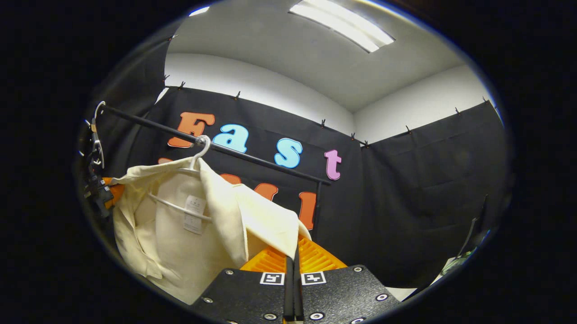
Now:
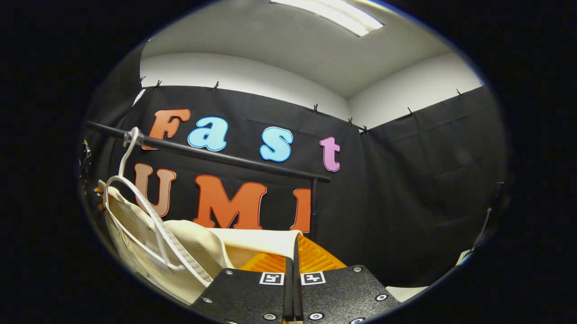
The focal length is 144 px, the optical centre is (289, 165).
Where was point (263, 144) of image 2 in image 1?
[277, 152]
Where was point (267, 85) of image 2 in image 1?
[281, 96]
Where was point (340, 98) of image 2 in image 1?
[347, 112]
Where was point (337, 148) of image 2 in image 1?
[339, 160]
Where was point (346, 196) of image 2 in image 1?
[343, 202]
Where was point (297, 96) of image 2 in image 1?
[309, 110]
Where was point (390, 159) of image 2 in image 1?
[385, 171]
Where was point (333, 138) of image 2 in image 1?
[336, 151]
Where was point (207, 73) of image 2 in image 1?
[230, 80]
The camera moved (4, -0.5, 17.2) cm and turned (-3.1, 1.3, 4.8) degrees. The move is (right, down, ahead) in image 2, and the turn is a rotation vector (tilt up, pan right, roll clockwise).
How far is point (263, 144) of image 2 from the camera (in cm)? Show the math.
In image 1: (277, 152)
Lens distortion: small
With the camera's turn undone = (277, 152) rotated by (3.1, -1.3, -4.8) degrees = (272, 145)
Shift in x = 272 - 263 = 9 px, too small to triangulate
Depth by eye: about 86.9 cm
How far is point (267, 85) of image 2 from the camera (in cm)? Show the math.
In image 1: (281, 96)
Lens distortion: too large to triangulate
Depth by eye: about 171.6 cm
